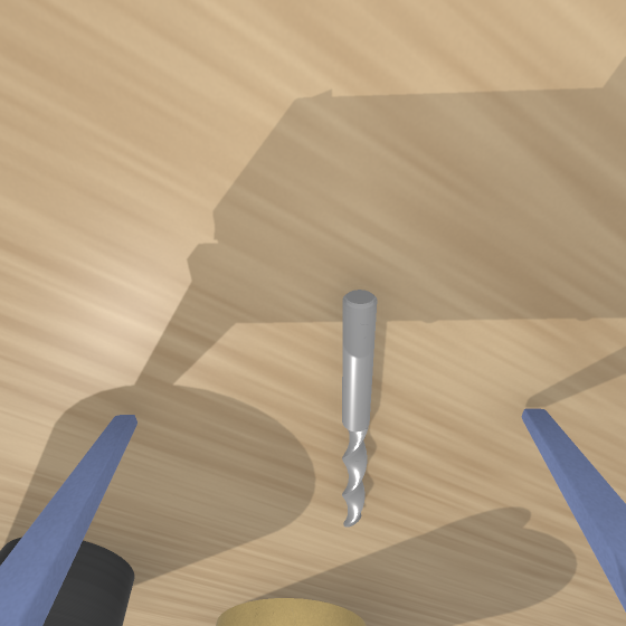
How far does the surface at (217, 610) lie from the point of view of this shot in mm?

Around 190 mm.

Is the surface at (173, 15) or is the surface at (172, 332) the farther one from the camera?

The surface at (172, 332) is deeper.

distance camera the surface at (495, 123)
(in mm)

I'd estimate 69 mm.

Tell me the distance between the camera and the surface at (542, 295). (in mm)

Approximately 88 mm.

